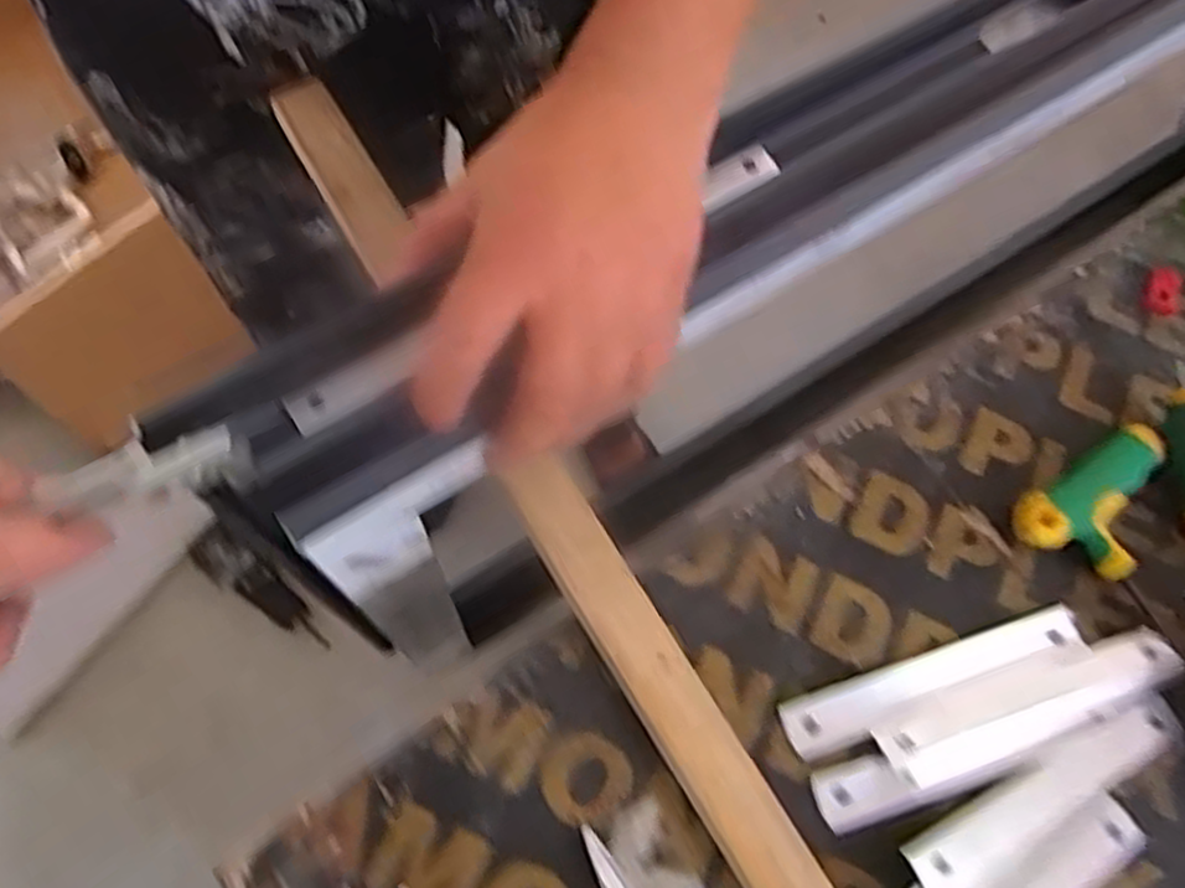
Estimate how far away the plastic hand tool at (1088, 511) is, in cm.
39.4
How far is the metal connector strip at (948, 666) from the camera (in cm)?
37.8
